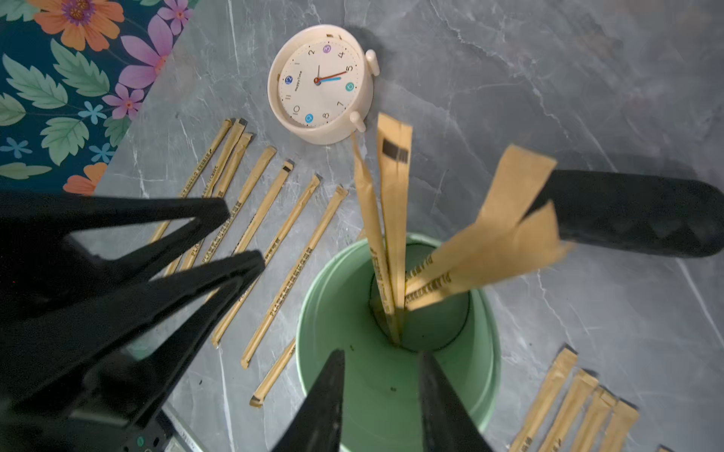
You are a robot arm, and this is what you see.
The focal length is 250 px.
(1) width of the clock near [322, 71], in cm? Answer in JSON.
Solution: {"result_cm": 12.9}
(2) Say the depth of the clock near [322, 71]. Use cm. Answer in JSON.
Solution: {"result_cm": 30.0}
